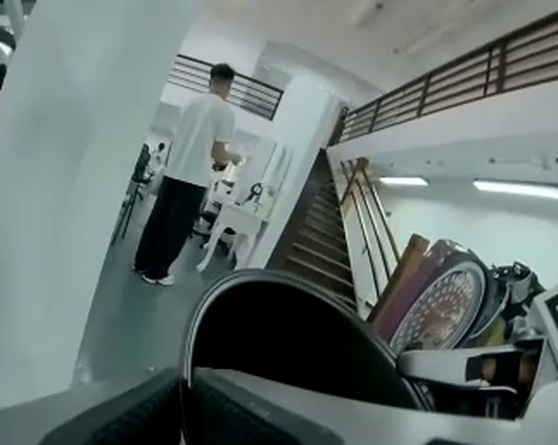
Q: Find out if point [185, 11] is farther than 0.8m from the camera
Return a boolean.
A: False
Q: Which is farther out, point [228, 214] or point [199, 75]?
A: Point [199, 75].
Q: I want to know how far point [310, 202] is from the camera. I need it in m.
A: Roughly 2.54m.
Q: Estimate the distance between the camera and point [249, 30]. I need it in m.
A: Roughly 5.25m.
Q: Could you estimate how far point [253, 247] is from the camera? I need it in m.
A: Roughly 2.63m.
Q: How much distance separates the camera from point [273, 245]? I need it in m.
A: Roughly 2.47m.
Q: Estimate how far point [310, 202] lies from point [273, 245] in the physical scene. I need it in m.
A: Roughly 0.53m.
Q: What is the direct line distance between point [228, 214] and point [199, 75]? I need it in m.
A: Roughly 4.34m.
